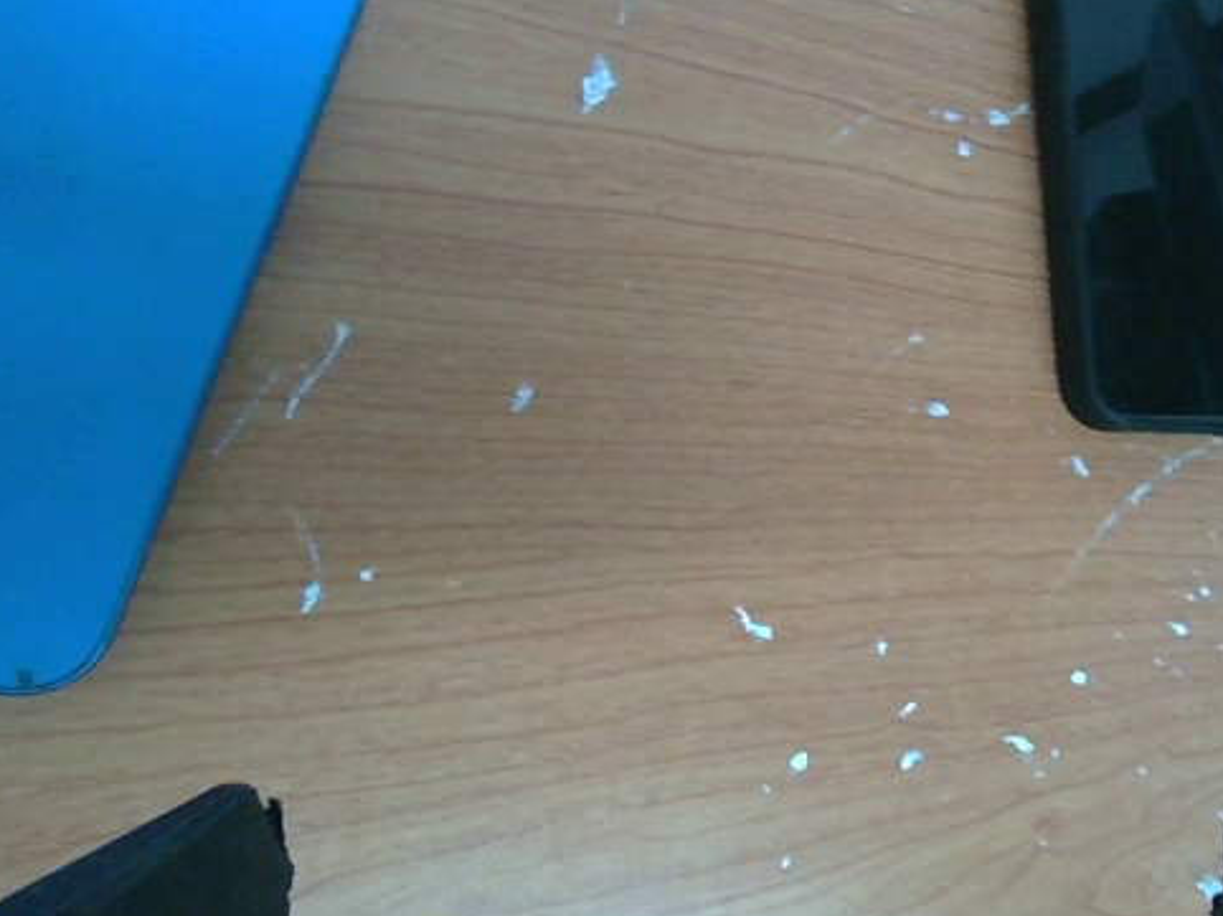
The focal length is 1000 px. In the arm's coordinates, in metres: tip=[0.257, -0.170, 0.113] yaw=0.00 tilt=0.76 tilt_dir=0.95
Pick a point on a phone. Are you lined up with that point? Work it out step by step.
Phone: pixel (1132, 29)
Going straight down, the gripper lands at: (480, 748)
Gap right in the picture ~ 0.169 m
Gap up in the picture ~ 0.189 m
Picture right, in the arm's axes = (cos(yaw), sin(yaw)) = (cos(0.00), sin(0.00)) = (1.000, 0.000)
Picture up, in the arm's axes = (-sin(yaw), cos(yaw)) = (0.000, 1.000)
Move = gap right * picture right + gap up * picture up = 0.169 * (1.000, 0.000) + 0.189 * (0.000, 1.000) = (0.169, 0.189) m
New position = tip + move = (0.257, -0.170) + (0.169, 0.189) = (0.426, 0.019) m
Length of the move = sqrt(0.169**2 + 0.189**2) = 0.254 m
Lined up (within 0.02 m)? 0.254 >= 0.02, so no
